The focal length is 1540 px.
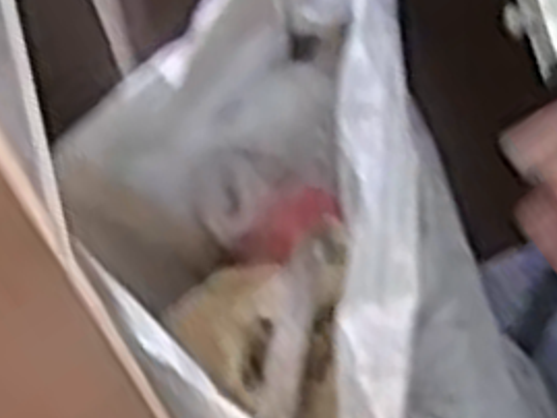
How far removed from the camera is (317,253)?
3.626 feet

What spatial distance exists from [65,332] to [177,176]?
0.51 metres

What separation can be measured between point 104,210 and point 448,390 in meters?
0.29

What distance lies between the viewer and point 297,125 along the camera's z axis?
1.13m

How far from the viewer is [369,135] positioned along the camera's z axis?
3.087 feet

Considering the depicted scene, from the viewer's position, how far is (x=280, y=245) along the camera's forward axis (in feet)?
3.74

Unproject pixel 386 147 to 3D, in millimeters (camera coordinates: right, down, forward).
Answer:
(65, -37, 940)

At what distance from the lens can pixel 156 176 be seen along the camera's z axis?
1189 millimetres

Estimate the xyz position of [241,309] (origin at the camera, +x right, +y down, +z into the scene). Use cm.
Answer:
(-2.6, 7.0, 107.4)

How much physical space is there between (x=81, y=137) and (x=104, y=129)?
0.059 feet

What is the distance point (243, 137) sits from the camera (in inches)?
45.39

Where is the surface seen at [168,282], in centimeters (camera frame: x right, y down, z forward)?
(-8.5, 5.7, 119.5)

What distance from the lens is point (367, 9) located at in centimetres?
99.4

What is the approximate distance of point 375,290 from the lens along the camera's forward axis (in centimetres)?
91.3

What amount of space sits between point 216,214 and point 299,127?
9.8cm

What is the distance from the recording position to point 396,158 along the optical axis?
941 mm
